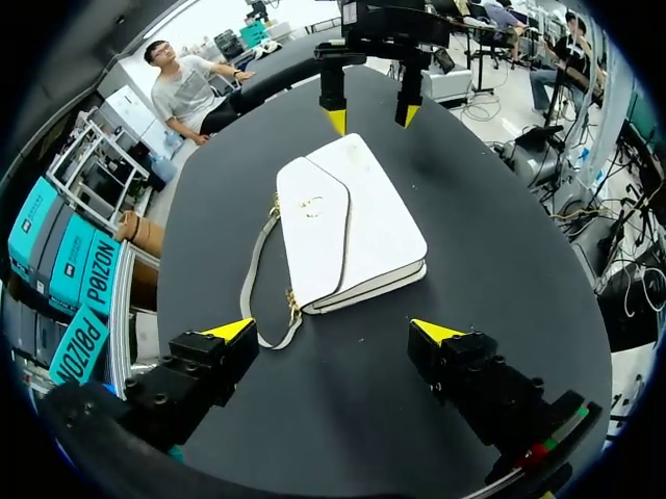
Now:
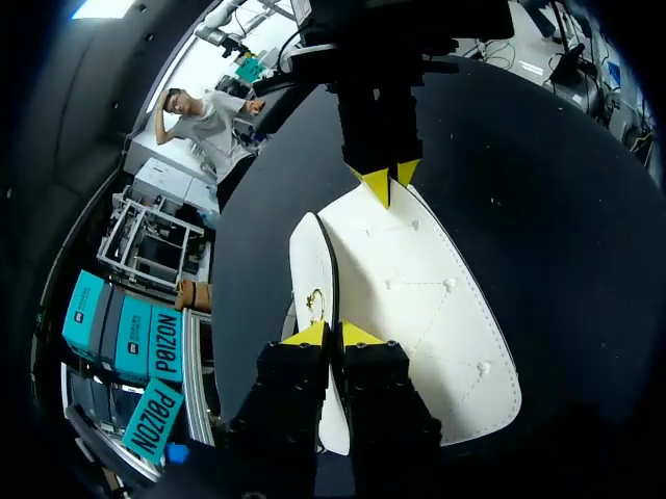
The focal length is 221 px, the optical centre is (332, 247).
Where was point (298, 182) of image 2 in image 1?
[280, 146]
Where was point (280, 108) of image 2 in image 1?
[272, 81]
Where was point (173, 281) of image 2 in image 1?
[107, 217]
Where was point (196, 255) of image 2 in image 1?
[134, 197]
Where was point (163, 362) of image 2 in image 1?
[95, 290]
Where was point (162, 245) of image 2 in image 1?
[107, 179]
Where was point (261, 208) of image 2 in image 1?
[239, 158]
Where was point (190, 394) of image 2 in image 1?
[115, 329]
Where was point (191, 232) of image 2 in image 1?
[137, 173]
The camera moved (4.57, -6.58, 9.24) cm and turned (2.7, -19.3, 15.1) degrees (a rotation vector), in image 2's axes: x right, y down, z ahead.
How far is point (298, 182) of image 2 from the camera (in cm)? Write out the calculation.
Match in image 1: (280, 146)
Lens distortion: too large to triangulate
Estimated depth ~ 35.3 cm
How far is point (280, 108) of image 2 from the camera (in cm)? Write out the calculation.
Match in image 1: (272, 81)
Lens distortion: too large to triangulate
Estimated depth ~ 81.6 cm
